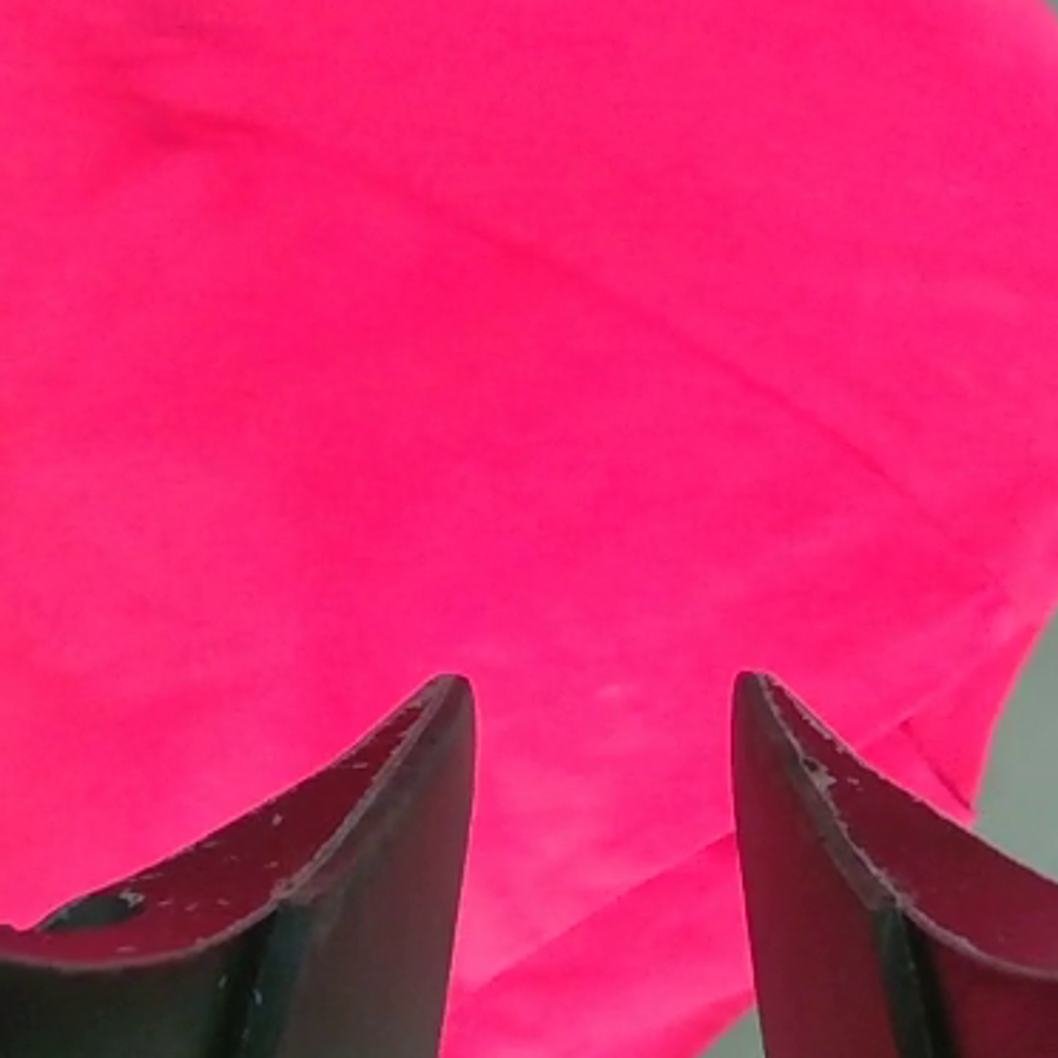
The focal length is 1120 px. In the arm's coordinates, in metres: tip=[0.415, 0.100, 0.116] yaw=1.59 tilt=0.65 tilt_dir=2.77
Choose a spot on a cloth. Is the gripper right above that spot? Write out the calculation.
Cloth: pixel (291, 282)
Spot straight below the gripper: (482, 525)
Gap right in the picture ≈ -0.035 m
Gap up in the picture ≈ 0.050 m
Picture right, in the arm's axes = (cos(yaw), sin(yaw)) = (cos(1.59), sin(1.59)) = (-0.019, 1.000)
Picture up, in the arm's axes = (-sin(yaw), cos(yaw)) = (-1.000, -0.019)
Move = gap right × picture right + gap up × picture up = -0.035 × (-0.019, 1.000) + 0.050 × (-1.000, -0.019) = (-0.049, -0.036) m
Goal = tip + move = (0.415, 0.100) + (-0.049, -0.036) = (0.366, 0.064) m
Length of the move = √((-0.049)² + (-0.036)²) = 0.061 m
Lined up (within 0.02 m)? 0.061 ≥ 0.02, so no
